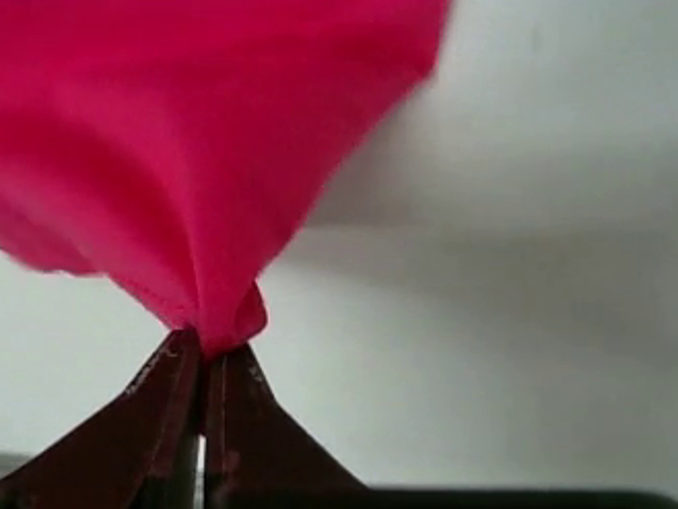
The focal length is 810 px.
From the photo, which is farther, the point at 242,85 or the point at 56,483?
the point at 242,85

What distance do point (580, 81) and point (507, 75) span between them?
1.4 centimetres

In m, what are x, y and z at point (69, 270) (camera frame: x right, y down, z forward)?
(-0.083, 0.005, 0.242)

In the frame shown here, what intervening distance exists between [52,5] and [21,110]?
3.2 centimetres

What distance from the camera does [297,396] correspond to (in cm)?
24.6

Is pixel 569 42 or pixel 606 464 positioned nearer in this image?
pixel 569 42

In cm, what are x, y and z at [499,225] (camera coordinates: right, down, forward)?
(3.7, -0.7, 19.7)

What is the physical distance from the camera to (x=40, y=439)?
11.83 inches

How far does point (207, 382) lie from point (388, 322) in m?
0.111

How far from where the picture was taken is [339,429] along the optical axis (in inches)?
9.80

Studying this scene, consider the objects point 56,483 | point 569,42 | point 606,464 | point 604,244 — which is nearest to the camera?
point 56,483

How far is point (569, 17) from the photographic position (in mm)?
168

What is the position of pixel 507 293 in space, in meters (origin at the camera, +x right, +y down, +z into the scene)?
(0.041, 0.010, 0.206)

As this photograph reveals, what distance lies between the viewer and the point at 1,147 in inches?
8.41

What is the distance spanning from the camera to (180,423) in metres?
0.097

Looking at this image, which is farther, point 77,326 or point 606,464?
point 77,326

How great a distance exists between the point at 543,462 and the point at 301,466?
163 millimetres

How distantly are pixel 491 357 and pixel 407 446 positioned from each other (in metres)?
0.044

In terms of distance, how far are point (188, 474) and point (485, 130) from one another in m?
0.120

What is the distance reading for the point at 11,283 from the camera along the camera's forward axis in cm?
25.8

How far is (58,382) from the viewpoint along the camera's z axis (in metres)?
0.277

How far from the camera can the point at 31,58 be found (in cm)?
20.5

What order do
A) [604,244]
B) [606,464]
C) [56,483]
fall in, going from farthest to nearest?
[606,464] → [604,244] → [56,483]
